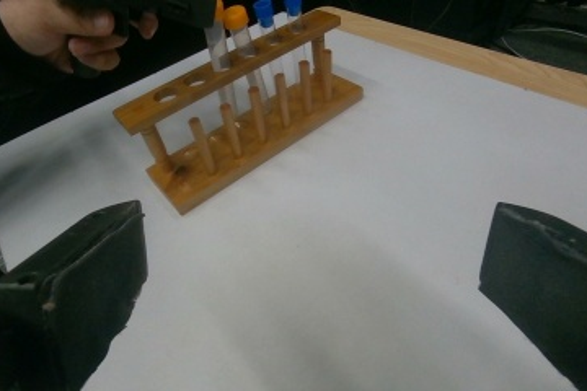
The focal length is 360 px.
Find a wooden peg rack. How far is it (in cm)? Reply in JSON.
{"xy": [194, 171], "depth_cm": 33.5}
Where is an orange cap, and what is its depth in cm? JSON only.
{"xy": [235, 20], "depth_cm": 29.7}
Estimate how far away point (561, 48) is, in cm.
149.9
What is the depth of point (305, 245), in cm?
28.0
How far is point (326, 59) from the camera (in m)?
0.353
